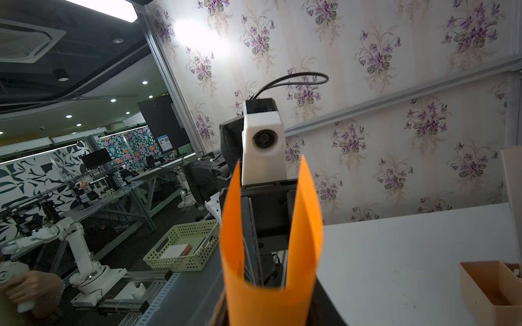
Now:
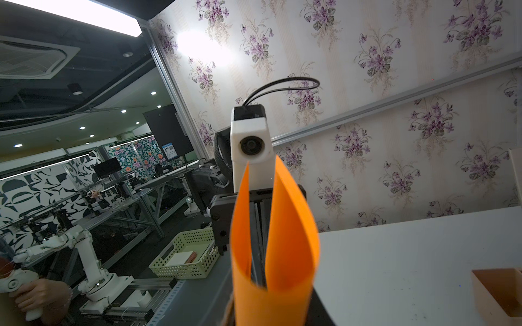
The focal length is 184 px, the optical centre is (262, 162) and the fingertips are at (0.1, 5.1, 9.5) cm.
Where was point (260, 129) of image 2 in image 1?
[275, 123]
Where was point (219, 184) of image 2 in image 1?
[221, 176]
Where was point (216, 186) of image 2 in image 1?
[218, 178]
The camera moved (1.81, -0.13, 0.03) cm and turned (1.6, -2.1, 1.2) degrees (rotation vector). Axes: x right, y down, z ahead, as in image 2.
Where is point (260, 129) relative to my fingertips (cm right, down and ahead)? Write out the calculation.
Match in image 1: (275, 123)
Lens distortion: small
Corrected for the turn = (275, 123) rotated by (-1.6, 2.1, -1.2) degrees = (281, 128)
Parallax in x = 281 - 260 = 21 px
Pixels from centre = 281 - 262 = 19 px
Depth = (focal length * move right - pixels from centre * move ahead) / parallax = (184 * 1.81 - 19 * 0.03) / 21 = (333.04 - 0.57) / 21 = 332.47 / 21 = 15.8 cm
Right of the camera ≈ -0.2 cm
Down from the camera ≈ -2.6 cm
From the fingertips = (right, down, depth) - fingertips = (-0.2, -2.6, 15.8) - (0.1, 5.1, 9.5) = (-0.3, -7.7, 6.3) cm
Is that point where the fingertips would close? no
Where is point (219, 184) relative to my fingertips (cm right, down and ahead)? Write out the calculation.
Match in image 1: (221, 176)
Lens distortion: small
Corrected for the turn = (221, 176) rotated by (-1.6, 2.1, -1.2) degrees = (228, 182)
Parallax in x = 228 - 219 = 9 px, too small to triangulate
Depth ≈ 33.9 cm
Right of the camera ≈ -8.0 cm
Down from the camera ≈ 3.9 cm
From the fingertips = (right, down, depth) - fingertips = (-8.0, 3.9, 33.9) - (0.1, 5.1, 9.5) = (-8.1, -1.2, 24.4) cm
Is that point where the fingertips would close? no
